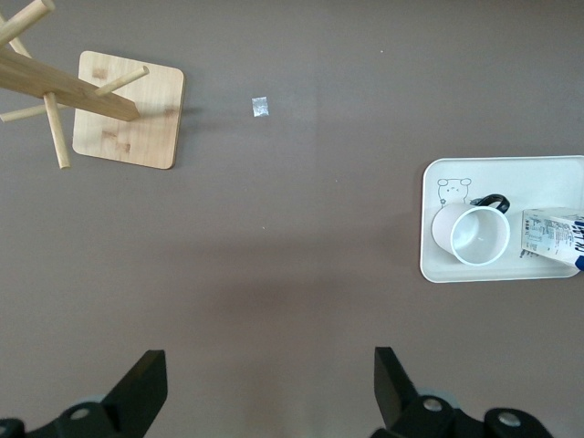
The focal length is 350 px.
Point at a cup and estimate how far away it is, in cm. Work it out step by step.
Location: (473, 232)
Endpoints: (467, 205), (482, 265)
Span in the image = √((482 - 467)² + (265 - 205)²) = 62 px
Physical span ≈ 10.0 cm
Depth = focal length × physical span / span in the image = 350 × 10.0 / 62 = 56.5 cm
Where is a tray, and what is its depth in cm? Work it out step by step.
Location: (534, 182)
Endpoints: (500, 158), (503, 279)
Span in the image = √((503 - 500)² + (279 - 158)²) = 121 px
Physical span ≈ 22.0 cm
Depth = focal length × physical span / span in the image = 350 × 22.0 / 121 = 63.6 cm
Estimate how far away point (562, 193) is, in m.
0.620
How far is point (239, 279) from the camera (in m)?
0.622
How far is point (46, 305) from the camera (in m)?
0.616
